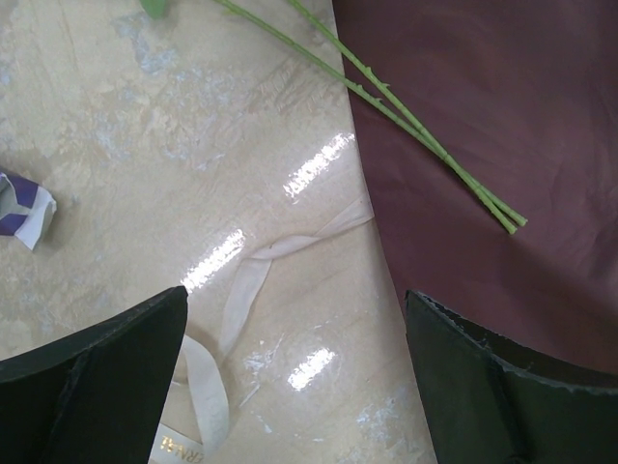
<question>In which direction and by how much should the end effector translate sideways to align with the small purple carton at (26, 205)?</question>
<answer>left 21.9 cm</answer>
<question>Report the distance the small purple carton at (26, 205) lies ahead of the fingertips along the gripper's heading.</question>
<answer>13.4 cm</answer>
